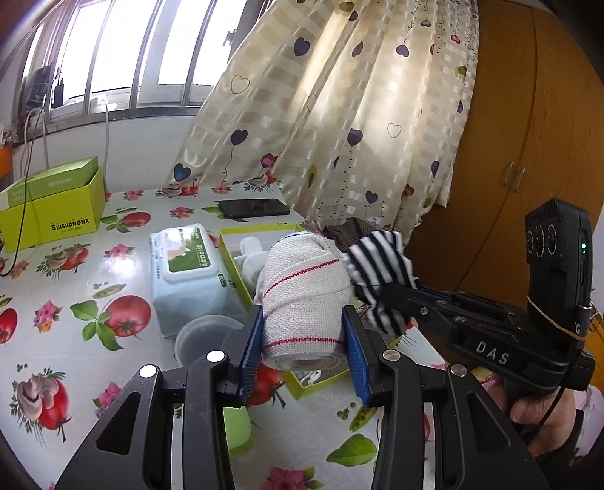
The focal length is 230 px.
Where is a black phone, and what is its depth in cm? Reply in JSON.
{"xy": [233, 208], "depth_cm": 49.9}
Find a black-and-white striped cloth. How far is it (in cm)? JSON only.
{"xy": [374, 262], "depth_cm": 16.7}
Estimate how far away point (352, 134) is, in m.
0.69
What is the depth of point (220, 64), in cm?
46.7
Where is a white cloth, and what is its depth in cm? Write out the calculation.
Position in the image: (307, 293)
Edge pixels: (262, 301), (348, 301)
Apparent size = 348 − 262 = 86 px
Actual size ≈ 4.3 cm
Depth = focal length × actual size ÷ apparent size = 230 × 4.3 ÷ 86 = 11.5 cm
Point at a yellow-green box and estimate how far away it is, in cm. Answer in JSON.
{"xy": [267, 233], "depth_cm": 41.4}
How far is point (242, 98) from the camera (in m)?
0.45
